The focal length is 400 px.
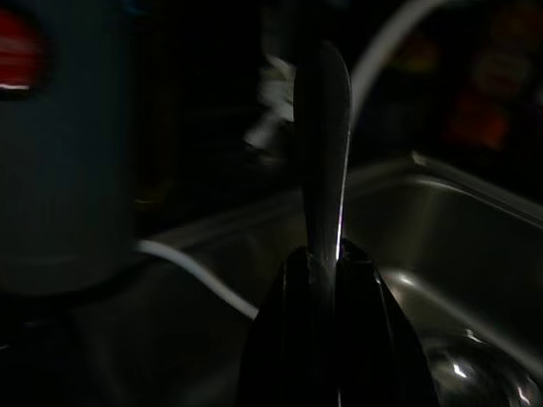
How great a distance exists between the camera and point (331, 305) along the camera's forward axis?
0.272 ft

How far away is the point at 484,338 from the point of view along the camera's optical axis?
508mm

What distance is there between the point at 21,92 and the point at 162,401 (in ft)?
0.973

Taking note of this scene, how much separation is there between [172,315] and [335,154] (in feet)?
0.995

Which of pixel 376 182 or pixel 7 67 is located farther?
pixel 376 182

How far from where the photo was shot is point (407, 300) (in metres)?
0.557

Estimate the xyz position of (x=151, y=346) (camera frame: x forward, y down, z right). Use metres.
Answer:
(0.354, 0.125, -0.105)

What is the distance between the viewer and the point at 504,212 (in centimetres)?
47.1

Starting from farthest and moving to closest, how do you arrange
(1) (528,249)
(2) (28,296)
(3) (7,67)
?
(1) (528,249)
(2) (28,296)
(3) (7,67)

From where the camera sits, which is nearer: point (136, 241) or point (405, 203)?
point (136, 241)

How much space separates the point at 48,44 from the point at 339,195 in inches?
7.86

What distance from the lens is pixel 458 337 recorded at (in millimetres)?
505

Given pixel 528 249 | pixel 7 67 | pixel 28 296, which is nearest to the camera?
pixel 7 67

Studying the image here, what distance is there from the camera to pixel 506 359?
1.579 feet

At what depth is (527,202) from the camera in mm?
460

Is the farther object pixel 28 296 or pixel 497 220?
pixel 497 220

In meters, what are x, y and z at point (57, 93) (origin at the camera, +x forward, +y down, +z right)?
(0.232, -0.062, -0.120)

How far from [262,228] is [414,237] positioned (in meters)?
0.253

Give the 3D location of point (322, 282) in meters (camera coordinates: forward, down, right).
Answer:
(0.088, 0.017, 0.011)

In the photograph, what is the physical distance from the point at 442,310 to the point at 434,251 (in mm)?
83

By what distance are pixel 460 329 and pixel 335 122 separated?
1.690 feet

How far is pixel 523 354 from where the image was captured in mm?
488

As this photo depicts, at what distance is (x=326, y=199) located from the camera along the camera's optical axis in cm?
9.7
